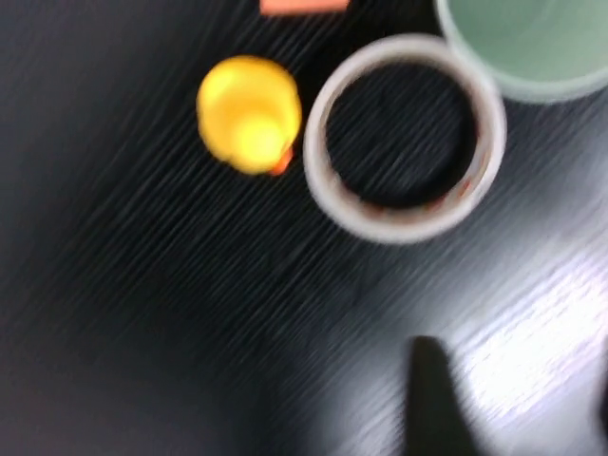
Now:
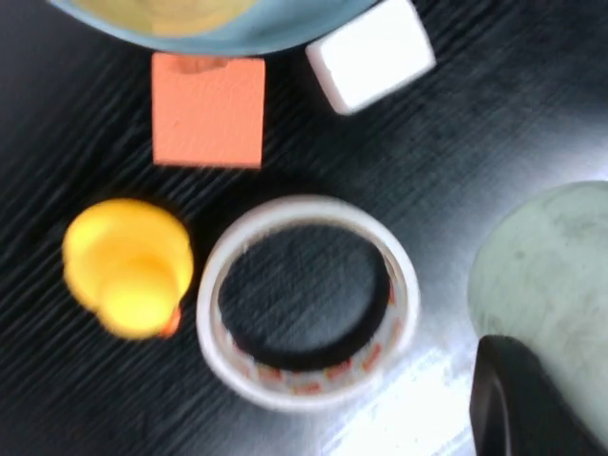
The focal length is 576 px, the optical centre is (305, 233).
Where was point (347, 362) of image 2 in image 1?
[441, 199]
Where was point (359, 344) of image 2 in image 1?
[451, 185]
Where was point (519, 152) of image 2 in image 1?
out of view
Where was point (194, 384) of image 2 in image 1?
[305, 227]
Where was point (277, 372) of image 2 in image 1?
[380, 208]
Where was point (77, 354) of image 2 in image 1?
[216, 202]
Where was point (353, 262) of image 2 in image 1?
[442, 109]
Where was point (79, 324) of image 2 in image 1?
[213, 176]
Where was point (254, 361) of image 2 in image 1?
[359, 199]
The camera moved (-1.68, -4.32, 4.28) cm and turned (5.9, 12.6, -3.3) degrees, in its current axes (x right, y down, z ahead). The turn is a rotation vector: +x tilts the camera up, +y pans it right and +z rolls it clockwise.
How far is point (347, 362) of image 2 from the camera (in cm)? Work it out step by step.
Same point in image 1: (441, 199)
Lens distortion: small
Without the rotation = (441, 199) rotated by (-5.9, -12.6, 3.3) degrees = (312, 263)
Disparity in y = 263 - 362 = -99 px
Pixels from centre = 263 - 233 = 30 px
Depth = (focal length * move down - pixels from centre * move ahead) / disparity = (576 * (-4.32) - 30 * 4.28) / (-99) = (-2488.32 - 128.4) / (-99) = -2616.72 / (-99) = 26.4 cm
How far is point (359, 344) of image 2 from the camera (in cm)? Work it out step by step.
Same point in image 1: (451, 185)
Lens distortion: small
Without the rotation = (451, 185) rotated by (-5.9, -12.6, 3.3) degrees = (322, 250)
Disparity in y = 250 - 344 = -94 px
Pixels from centre = 250 - 233 = 17 px
Depth = (focal length * move down - pixels from centre * move ahead) / disparity = (576 * (-4.32) - 17 * 4.28) / (-94) = (-2488.32 - 72.76) / (-94) = -2561.08 / (-94) = 27.2 cm
